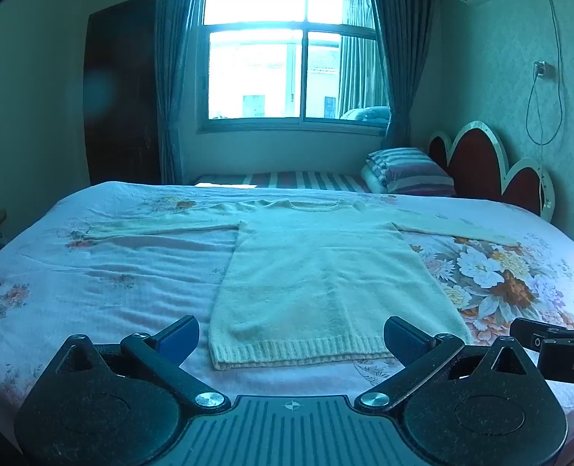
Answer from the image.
closer to camera (the spot at pixel <504, 108> vs the spot at pixel <192, 171>) ... the spot at pixel <504, 108>
distance camera to the spot at pixel <347, 181> ... 2.17 m
3D dist the spot at pixel <345, 269> to the spot at pixel <504, 108> ... 1.72 m
the spot at pixel <436, 315> depth (from camera) ... 0.37 m
the spot at pixel <323, 104>/the spot at pixel <345, 269> farther from lens ... the spot at pixel <323, 104>
the spot at pixel <287, 143> distance from lens ... 2.29 m
